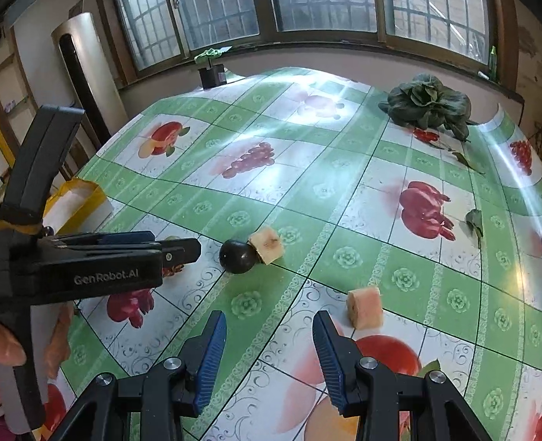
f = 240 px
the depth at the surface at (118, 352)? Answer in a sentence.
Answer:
That's 14.1 centimeters.
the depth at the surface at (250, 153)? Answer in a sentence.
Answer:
That's 32.0 centimeters.
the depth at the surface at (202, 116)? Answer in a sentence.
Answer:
That's 39.4 centimeters.
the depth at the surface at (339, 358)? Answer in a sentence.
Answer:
That's 7.4 centimeters.
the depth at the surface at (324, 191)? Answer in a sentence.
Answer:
That's 24.1 centimeters.
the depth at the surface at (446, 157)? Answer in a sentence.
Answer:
That's 27.8 centimeters.
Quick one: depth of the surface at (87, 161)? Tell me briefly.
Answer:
Depth: 140.7 centimeters.
